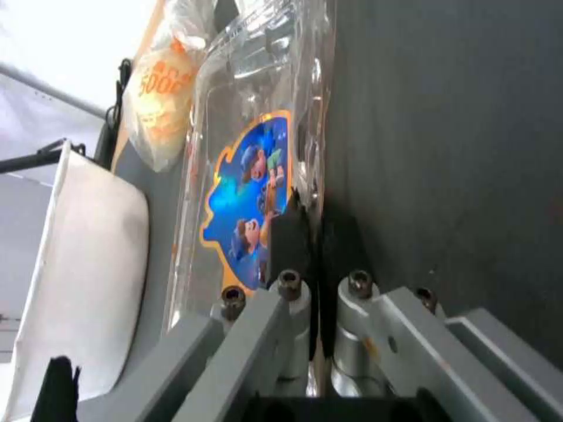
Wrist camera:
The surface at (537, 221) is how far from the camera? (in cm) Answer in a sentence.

The range from the camera to the surface at (537, 221) is 9 cm.

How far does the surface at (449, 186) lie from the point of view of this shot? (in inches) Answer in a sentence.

The distance from the camera to the surface at (449, 186) is 4 in.

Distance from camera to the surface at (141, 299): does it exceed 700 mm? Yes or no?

no

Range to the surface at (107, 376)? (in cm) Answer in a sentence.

From the lens, the surface at (107, 376) is about 29 cm away.

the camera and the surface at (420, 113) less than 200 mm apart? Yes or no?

yes

